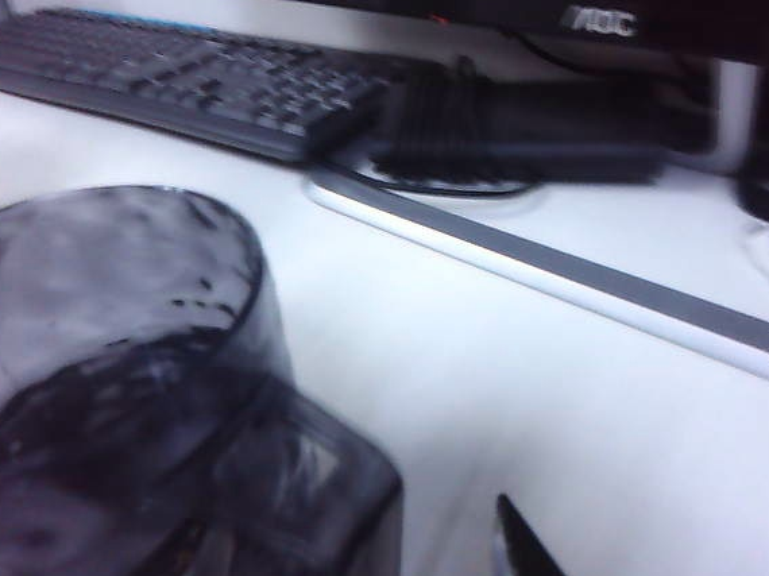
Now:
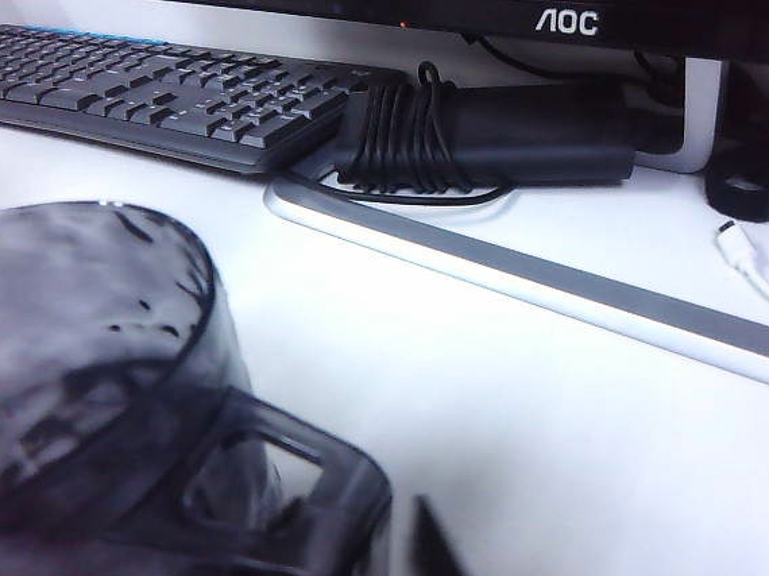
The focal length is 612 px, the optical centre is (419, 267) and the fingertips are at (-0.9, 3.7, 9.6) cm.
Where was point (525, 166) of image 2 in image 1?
[557, 162]
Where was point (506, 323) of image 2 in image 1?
[531, 315]
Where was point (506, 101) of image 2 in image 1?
[541, 97]
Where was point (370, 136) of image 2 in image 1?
[407, 128]
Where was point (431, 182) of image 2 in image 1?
[463, 175]
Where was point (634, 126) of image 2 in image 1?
[667, 125]
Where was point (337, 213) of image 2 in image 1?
[372, 202]
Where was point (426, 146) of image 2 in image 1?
[462, 139]
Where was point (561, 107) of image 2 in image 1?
[596, 104]
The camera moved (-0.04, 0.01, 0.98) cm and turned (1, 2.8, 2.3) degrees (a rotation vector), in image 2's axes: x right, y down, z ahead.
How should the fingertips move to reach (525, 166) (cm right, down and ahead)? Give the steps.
Same point in image 1: (557, 162)
Lens distortion: small
With the camera's turn undone = (557, 162) rotated by (-1, -2.8, -2.3) degrees = (522, 169)
Parallax in x = 522 - 525 = -3 px, too small to triangulate
Estimated depth: about 30.0 cm
Right of the camera = (x - centre x) * depth / focal length = (525 - 419) * 30.0 / 612 = 5.2 cm
Down from the camera = (y - centre y) * depth / focal length = (166 - 267) * 30.0 / 612 = -5.0 cm
Offset = (right, down, depth) - fingertips = (5.2, -5.0, 30.0) - (-0.9, 3.7, 9.6) = (6.1, -8.7, 20.4) cm
Between the fingers? no
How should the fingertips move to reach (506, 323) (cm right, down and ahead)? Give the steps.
Same point in image 1: (531, 315)
Lens distortion: small
With the camera's turn undone = (531, 315) rotated by (-1, -2.8, -2.3) degrees = (503, 321)
Parallax in x = 503 - 506 = -3 px, too small to triangulate
Estimated depth: about 23.2 cm
Right of the camera = (x - centre x) * depth / focal length = (506 - 419) * 23.2 / 612 = 3.3 cm
Down from the camera = (y - centre y) * depth / focal length = (323 - 267) * 23.2 / 612 = 2.1 cm
Offset = (right, down, depth) - fingertips = (3.3, 2.1, 23.2) - (-0.9, 3.7, 9.6) = (4.2, -1.6, 13.6) cm
Between the fingers? no
